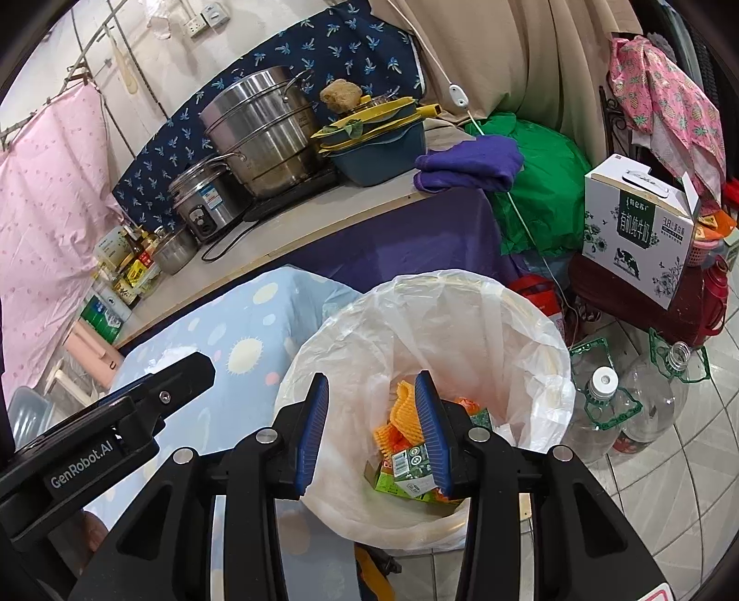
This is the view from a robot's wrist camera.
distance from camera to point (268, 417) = 29 cm
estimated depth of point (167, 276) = 87 cm
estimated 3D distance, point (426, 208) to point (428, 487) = 50 cm
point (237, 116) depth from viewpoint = 50 cm
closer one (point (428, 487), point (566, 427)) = point (566, 427)
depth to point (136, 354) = 59 cm
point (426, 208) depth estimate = 56 cm
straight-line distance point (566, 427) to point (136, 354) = 90 cm
